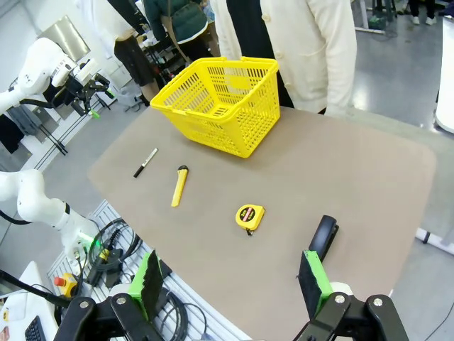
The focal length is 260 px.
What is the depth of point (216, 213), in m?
0.699
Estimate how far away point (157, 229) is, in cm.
76.9
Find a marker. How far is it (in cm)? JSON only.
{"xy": [145, 161], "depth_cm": 101.5}
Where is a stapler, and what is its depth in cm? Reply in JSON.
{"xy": [325, 237], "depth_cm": 44.9}
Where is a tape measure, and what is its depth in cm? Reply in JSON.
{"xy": [250, 214], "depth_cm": 58.3}
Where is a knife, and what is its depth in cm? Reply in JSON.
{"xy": [179, 186], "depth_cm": 79.0}
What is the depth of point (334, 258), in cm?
47.0
